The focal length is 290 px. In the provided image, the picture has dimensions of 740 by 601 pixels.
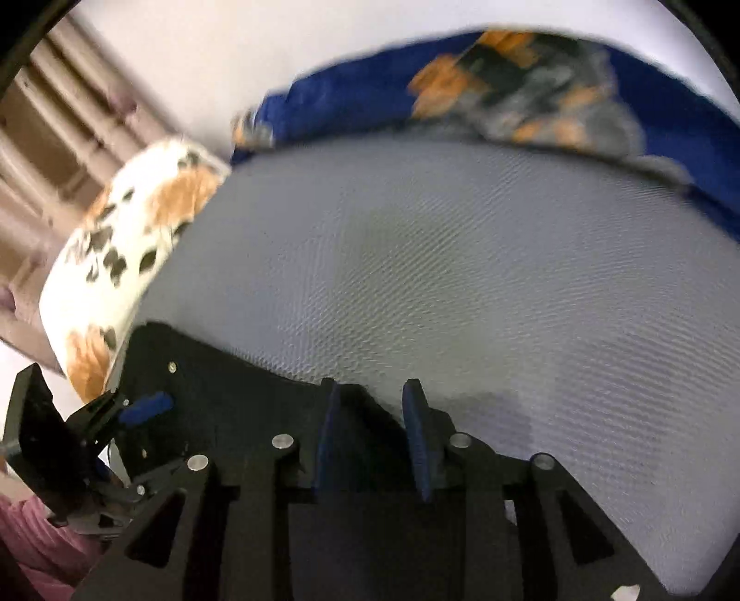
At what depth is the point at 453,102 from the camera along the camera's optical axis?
211 millimetres

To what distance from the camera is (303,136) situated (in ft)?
1.133

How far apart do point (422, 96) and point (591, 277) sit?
225mm

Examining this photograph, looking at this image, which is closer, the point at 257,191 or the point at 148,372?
the point at 148,372

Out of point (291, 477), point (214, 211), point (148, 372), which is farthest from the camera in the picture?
point (214, 211)

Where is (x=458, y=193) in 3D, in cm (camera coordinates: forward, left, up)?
(22.2, -7.8, 10.3)

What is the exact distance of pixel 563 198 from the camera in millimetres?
179

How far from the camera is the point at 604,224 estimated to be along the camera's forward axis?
0.155 m

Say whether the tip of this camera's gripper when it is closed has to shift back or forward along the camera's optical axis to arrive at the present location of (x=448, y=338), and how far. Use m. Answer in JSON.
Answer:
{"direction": "forward", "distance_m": 0.042}

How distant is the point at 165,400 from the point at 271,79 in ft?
1.739

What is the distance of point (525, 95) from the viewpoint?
0.545 ft

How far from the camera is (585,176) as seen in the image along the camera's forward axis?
0.582ft

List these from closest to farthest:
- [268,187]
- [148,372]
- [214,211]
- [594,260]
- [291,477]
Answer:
[291,477] < [594,260] < [148,372] < [268,187] < [214,211]

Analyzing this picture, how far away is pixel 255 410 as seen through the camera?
186 mm

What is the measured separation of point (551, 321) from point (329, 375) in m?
0.150

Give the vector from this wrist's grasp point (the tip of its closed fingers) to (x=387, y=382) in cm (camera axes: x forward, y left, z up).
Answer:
(4.5, -1.1, -0.7)

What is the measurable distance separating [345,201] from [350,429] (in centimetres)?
21.5

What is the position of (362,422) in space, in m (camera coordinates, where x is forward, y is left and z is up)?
(0.153, 0.003, -0.062)

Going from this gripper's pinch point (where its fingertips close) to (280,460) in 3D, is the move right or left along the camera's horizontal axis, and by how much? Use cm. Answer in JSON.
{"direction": "left", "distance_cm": 2.6}

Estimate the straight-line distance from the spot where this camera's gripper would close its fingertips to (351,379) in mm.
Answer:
57

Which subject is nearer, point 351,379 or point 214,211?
point 351,379

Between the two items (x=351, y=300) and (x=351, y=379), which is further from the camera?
(x=351, y=300)

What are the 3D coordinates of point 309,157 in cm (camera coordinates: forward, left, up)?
(35.4, 8.2, 22.0)

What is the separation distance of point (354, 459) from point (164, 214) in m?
0.582

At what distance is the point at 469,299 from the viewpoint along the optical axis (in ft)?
0.581

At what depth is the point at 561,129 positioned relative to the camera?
0.543 feet

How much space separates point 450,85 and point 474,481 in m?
0.296
